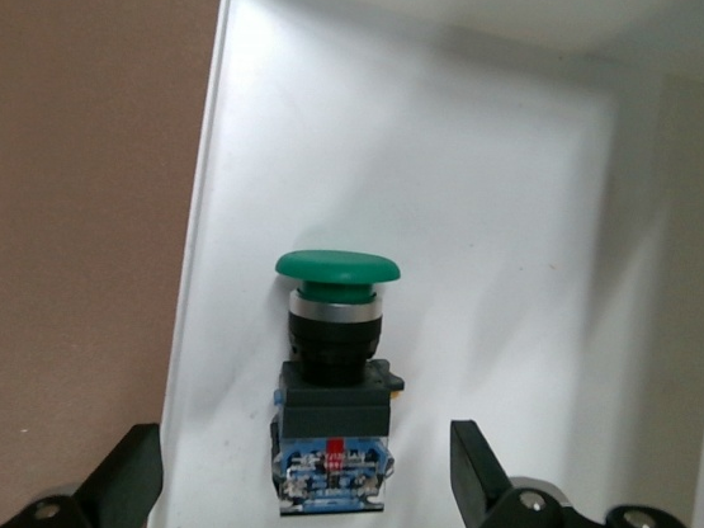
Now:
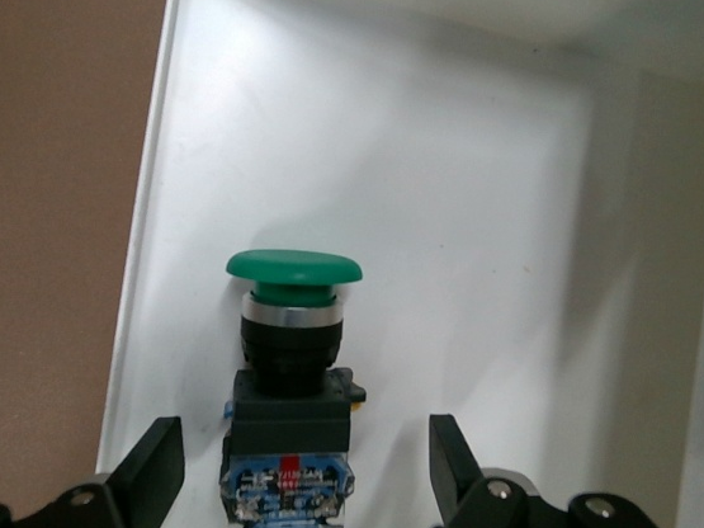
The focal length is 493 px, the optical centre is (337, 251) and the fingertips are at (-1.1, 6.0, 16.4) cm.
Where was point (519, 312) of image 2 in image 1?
[544, 305]
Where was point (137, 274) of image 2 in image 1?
[192, 274]
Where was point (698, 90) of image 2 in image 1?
out of view
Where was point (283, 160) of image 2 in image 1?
[323, 167]
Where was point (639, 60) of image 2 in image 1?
[664, 66]
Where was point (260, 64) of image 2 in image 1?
[302, 77]
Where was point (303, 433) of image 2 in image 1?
[347, 419]
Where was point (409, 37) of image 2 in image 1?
[438, 48]
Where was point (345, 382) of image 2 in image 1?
[383, 372]
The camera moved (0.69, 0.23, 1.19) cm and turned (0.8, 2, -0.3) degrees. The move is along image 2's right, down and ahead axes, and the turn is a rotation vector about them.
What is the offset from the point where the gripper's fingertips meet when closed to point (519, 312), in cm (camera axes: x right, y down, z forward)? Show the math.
Same point in image 1: (544, 305)
Lens distortion: small
Corrected for the turn = (544, 305) rotated by (-0.8, -2, 0.3) degrees = (524, 312)
Disparity in x = 524 - 519 = 5 px, too small to triangulate
Depth by eye: about 17.7 cm
Right of the camera = (x - centre x) * depth / focal length = (519 - 337) * 17.7 / 493 = 6.5 cm
Down from the camera = (y - centre y) * depth / focal length = (312 - 251) * 17.7 / 493 = 2.2 cm
From the fingertips = (right, down, depth) - fingertips = (6.5, 2.2, 17.7) - (-1.1, 6.0, 16.4) = (7.6, -3.8, 1.3) cm
Between the fingers? no
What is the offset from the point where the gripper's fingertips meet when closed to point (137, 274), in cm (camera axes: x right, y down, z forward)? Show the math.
Same point in image 1: (192, 274)
Lens distortion: small
Corrected for the turn = (192, 274) rotated by (-0.8, -2, 0.3) degrees = (173, 280)
Disparity in x = 173 - 137 = 36 px
Pixels from centre = 173 - 337 = -164 px
Depth = (focal length * move right - pixels from centre * move ahead) / disparity = (493 * 0.69 - (-164) * 1.19) / 36 = (340.17 - (-195.16)) / 36 = 535.33 / 36 = 14.9 cm
Right of the camera = (x - centre x) * depth / focal length = (137 - 337) * 14.9 / 493 = -6.0 cm
Down from the camera = (y - centre y) * depth / focal length = (274 - 251) * 14.9 / 493 = 0.7 cm
From the fingertips = (right, down, depth) - fingertips = (-6.0, 0.7, 14.9) - (-1.1, 6.0, 16.4) = (-4.9, -5.3, -1.5) cm
Between the fingers? no
